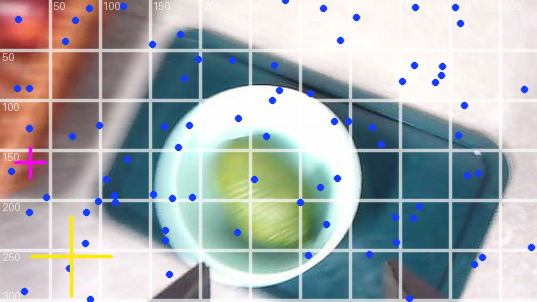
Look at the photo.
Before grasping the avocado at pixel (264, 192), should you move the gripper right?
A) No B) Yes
A
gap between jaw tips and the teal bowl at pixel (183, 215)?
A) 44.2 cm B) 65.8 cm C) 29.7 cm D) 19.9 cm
D
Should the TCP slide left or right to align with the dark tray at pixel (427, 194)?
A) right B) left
A
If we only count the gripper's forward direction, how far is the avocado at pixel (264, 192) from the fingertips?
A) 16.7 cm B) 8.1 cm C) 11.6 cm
A
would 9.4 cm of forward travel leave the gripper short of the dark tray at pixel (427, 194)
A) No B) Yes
B
